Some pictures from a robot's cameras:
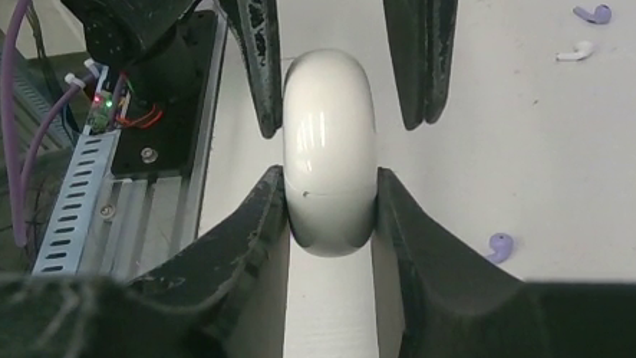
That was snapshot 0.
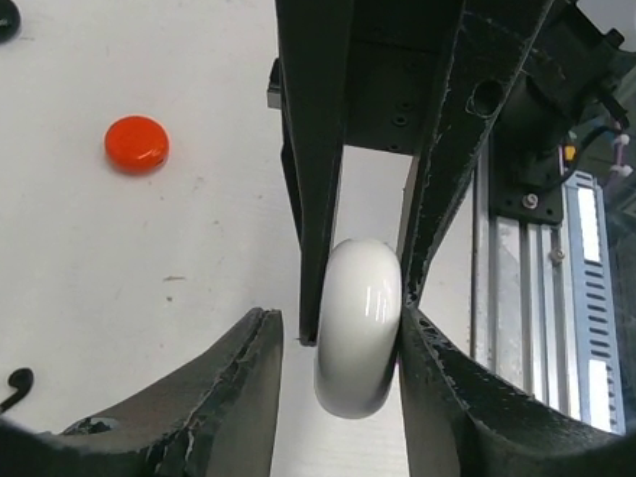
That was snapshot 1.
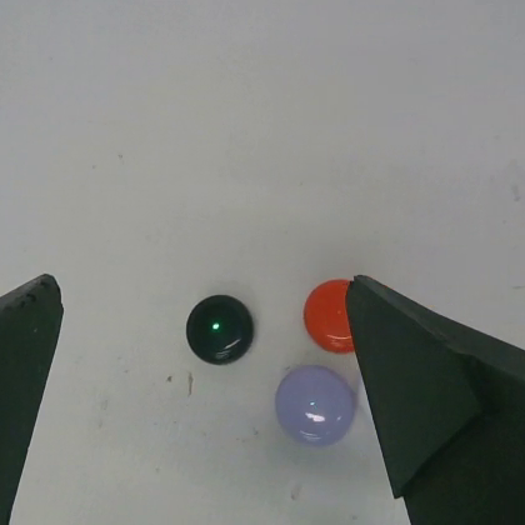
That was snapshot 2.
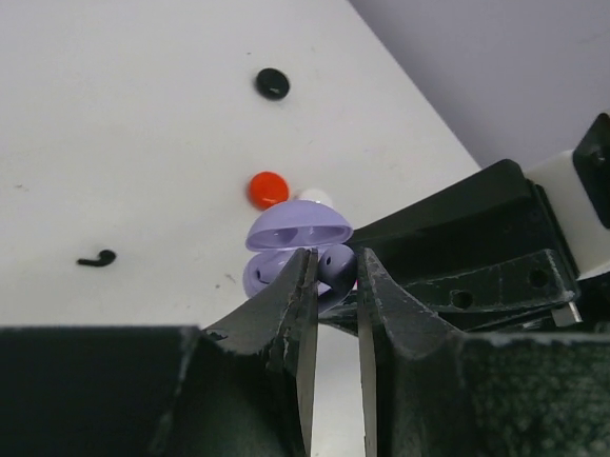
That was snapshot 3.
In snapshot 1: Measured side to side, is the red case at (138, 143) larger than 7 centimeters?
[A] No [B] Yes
A
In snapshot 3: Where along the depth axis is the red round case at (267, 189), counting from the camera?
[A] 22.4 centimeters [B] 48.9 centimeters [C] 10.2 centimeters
B
